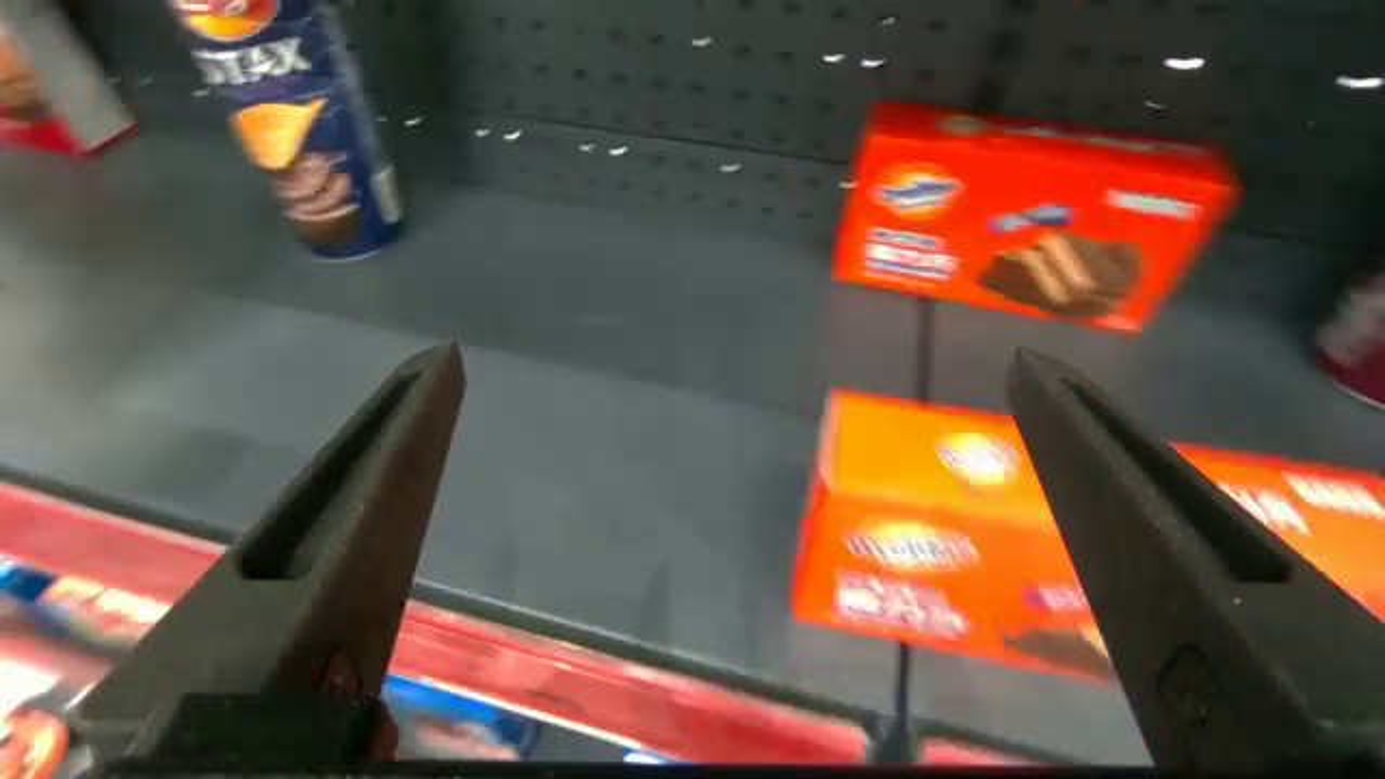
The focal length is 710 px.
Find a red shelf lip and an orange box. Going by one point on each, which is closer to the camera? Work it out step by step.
Red shelf lip: pixel (661, 713), depth ≈ 28.5 cm
Orange box: pixel (1046, 219), depth ≈ 37.7 cm
Compare the depths: 28.5 < 37.7
Answer: red shelf lip
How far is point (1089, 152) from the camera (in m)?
0.362
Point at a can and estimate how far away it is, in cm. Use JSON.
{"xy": [271, 57], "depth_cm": 35.2}
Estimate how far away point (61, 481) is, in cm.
32.8
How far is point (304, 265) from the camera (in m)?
0.433
